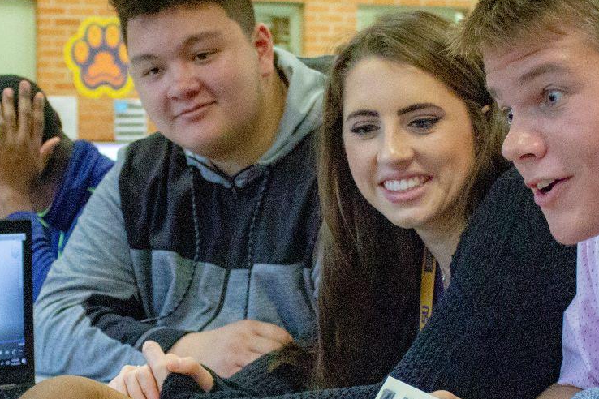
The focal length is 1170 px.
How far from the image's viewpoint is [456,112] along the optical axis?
1.99m

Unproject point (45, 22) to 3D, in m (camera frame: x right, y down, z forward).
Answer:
(-1.63, -1.13, 7.41)

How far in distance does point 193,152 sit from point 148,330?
0.44m

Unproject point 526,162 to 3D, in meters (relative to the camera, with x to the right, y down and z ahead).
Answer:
(0.26, -0.04, 1.36)

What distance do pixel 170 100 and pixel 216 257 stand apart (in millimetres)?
361

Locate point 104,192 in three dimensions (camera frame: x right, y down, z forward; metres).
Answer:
(-0.45, -0.02, 2.69)

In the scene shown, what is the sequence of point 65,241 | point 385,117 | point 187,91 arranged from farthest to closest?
point 65,241 → point 187,91 → point 385,117

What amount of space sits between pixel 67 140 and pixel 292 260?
1118 millimetres

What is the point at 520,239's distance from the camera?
5.53 ft

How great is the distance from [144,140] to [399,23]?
3.23 feet

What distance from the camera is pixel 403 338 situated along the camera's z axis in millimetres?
2060

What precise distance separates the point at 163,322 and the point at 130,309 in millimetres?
111

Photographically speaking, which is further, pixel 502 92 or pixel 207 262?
pixel 207 262

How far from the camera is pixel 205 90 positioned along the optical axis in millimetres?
2538

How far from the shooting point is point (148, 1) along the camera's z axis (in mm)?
2516

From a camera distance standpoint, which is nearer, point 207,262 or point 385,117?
point 385,117

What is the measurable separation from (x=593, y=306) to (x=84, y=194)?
1930 millimetres

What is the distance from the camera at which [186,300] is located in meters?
2.55

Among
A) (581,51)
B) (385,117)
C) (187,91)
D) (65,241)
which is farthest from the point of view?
(65,241)

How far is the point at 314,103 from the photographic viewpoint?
2664 millimetres

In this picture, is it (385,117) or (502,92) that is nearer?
(502,92)

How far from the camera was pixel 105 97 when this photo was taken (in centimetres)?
756

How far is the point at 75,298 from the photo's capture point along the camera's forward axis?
255cm
